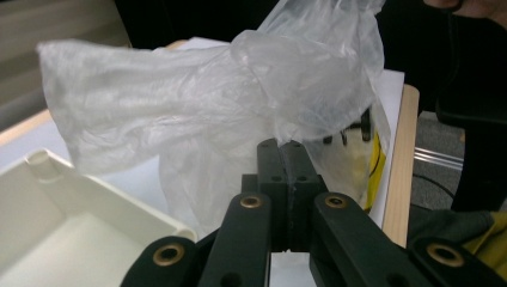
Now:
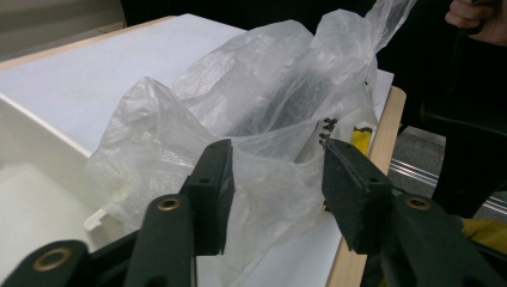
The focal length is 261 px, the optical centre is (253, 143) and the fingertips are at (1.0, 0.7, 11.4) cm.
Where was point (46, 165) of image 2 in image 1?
[106, 214]
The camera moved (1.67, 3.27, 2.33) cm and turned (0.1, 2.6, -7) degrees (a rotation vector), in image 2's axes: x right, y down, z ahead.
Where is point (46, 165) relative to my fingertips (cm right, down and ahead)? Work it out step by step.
Same point in image 1: (106, 214)
Lens distortion: small
With the camera's turn undone = (106, 214) rotated by (-0.1, -2.6, 7) degrees = (82, 197)
Shift in x = 82 − 46 = 36 px
Pixels from centre = 82 − 253 = -171 px
Depth = (focal length × move right − pixels from centre × move ahead) / shift = (261 × 1.67 − (-171) × 2.33) / 36 = (435.87 − (-398.43)) / 36 = 834.3 / 36 = 23.2 cm
Right of the camera ≈ -18.7 cm
Down from the camera ≈ 2.0 cm
From the fingertips = (right, down, depth) − fingertips = (-18.7, 2.0, 23.2) − (1.0, 0.7, 11.4) = (-19.7, 1.3, 11.8) cm
Between the fingers? no
